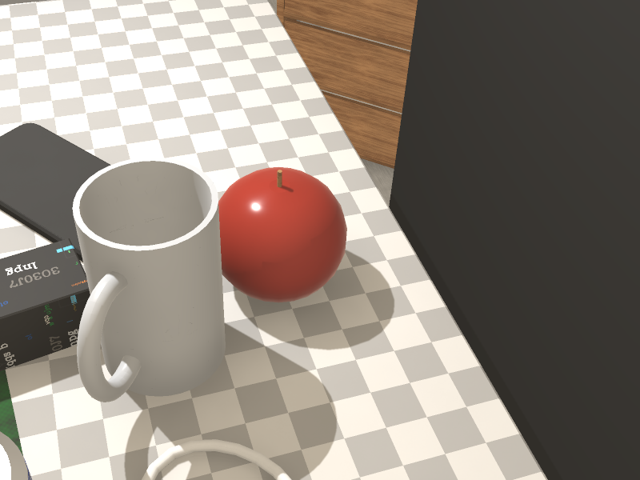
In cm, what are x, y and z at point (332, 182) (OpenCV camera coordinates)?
(0.9, -3.9, 55.9)

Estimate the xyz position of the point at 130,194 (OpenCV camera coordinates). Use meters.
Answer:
(-0.095, -0.023, 0.408)

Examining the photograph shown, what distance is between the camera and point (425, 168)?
3.040 ft

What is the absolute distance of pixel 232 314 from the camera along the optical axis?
1.536ft

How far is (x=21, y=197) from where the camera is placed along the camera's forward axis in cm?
52.1

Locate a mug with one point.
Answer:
(150,282)

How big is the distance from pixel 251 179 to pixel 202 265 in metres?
0.086

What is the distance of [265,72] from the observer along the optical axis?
2.158 feet

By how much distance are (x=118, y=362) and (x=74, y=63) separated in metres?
0.328

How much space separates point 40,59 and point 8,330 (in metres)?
0.315

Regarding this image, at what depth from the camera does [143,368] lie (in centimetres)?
40.9

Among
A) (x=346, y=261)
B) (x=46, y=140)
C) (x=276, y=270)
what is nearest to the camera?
(x=276, y=270)

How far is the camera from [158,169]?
1.318 feet

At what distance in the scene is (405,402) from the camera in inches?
16.90

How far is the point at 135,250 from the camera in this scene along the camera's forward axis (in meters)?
0.352

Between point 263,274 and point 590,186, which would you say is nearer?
point 263,274

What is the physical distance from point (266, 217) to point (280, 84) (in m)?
0.243

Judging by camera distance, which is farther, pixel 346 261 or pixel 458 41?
pixel 458 41
